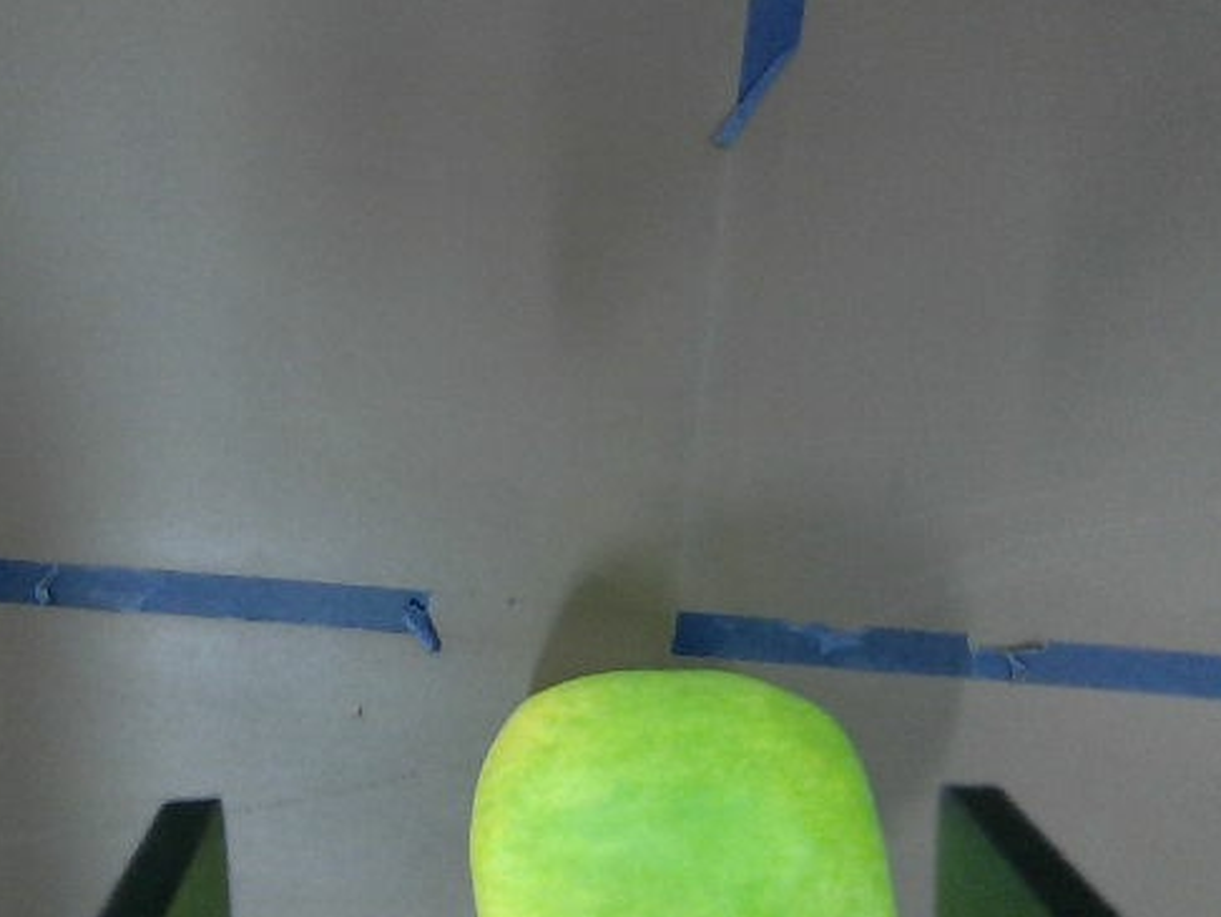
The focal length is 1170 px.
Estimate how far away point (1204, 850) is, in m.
0.247
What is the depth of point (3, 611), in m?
0.251
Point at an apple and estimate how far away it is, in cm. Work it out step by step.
Position in the image: (679, 842)
Opposite edges: (473, 835), (880, 835)
Apparent size = 880 − 473 = 407 px
Physical size ≈ 7.0 cm
Distance from the camera = focal length × physical size / apparent size = 1170 × 7.0 / 407 = 20.1 cm
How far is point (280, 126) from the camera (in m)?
0.222
